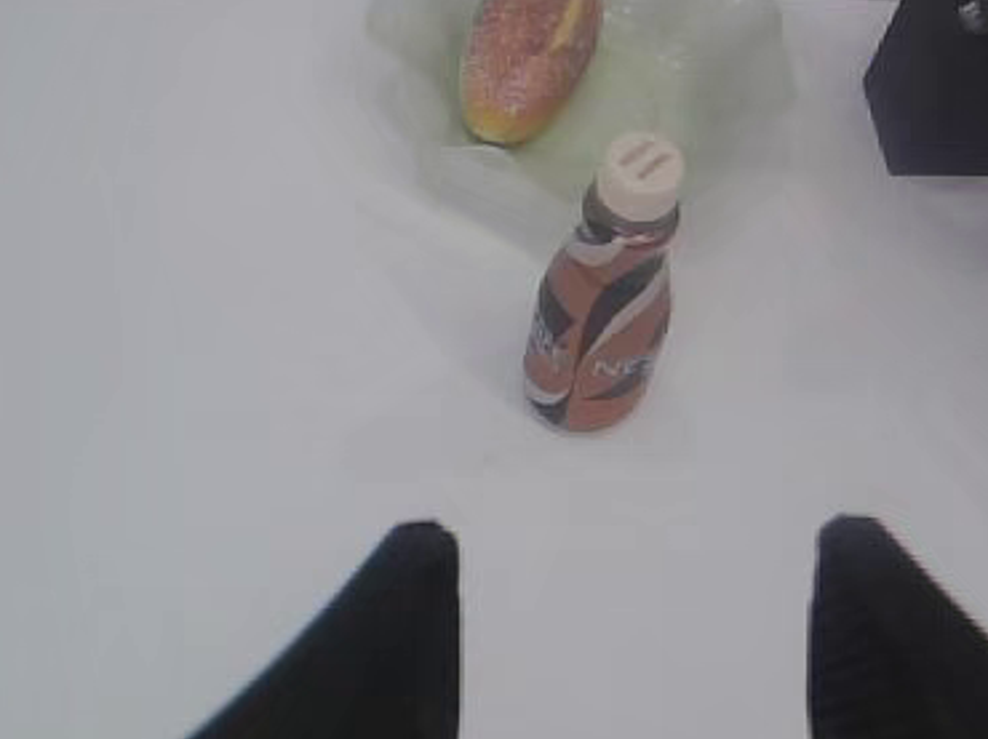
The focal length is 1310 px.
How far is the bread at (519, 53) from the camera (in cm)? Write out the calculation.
Real size ≈ 5.8 cm
Endpoints: (471, 36), (579, 75)
Size in pixels = √((579 - 471)² + (75 - 36)²) = 115 px
Distance from the camera = focal length × real size / size in pixels = 1310 × 5.8 / 115 = 66.1 cm
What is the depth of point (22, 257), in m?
0.604
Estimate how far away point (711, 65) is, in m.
0.721
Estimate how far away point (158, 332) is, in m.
0.594
